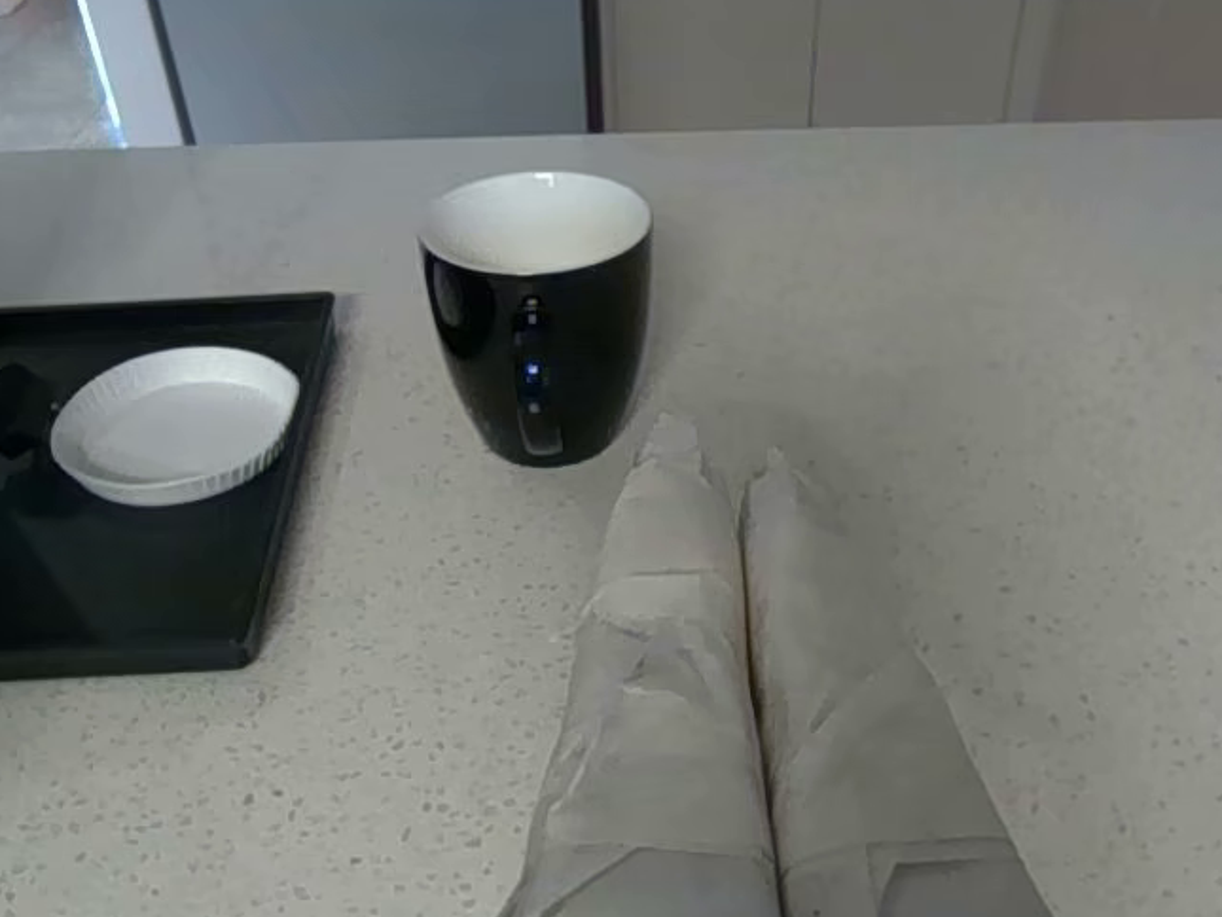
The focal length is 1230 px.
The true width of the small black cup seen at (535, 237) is 3.1 inches.
